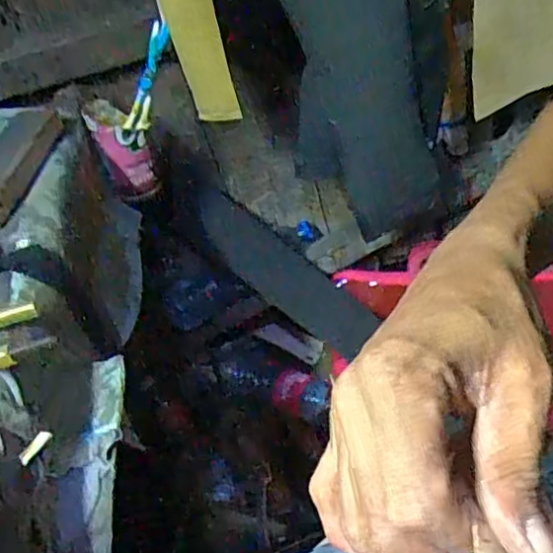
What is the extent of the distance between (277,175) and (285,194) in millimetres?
35

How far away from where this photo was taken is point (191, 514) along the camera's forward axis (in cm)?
96.6

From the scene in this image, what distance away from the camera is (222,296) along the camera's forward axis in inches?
40.70

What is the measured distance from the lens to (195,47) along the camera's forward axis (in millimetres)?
698

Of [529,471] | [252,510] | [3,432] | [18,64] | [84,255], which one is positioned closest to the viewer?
[529,471]

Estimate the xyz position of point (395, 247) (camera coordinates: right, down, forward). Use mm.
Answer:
(200, -45, 1008)

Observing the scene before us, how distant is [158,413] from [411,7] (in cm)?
71.3

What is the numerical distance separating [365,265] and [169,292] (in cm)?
32.5

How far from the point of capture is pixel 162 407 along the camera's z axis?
1.020 metres

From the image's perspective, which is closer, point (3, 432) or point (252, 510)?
point (3, 432)

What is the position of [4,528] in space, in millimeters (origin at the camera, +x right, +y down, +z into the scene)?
(-159, 150, 366)

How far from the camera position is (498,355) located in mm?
210

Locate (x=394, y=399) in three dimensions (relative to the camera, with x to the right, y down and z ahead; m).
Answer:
(0.039, 0.041, 0.197)

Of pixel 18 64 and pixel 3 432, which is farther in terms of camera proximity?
pixel 18 64

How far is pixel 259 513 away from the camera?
974mm

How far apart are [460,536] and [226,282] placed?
2.766ft

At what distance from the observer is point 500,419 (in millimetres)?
206

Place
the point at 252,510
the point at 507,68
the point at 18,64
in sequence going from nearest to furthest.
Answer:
the point at 507,68 → the point at 18,64 → the point at 252,510

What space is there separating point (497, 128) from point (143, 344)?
636 mm

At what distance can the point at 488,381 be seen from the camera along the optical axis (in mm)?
210

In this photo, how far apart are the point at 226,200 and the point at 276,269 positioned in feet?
0.420

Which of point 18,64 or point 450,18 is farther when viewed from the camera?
point 18,64

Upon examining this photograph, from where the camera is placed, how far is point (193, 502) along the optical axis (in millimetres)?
974
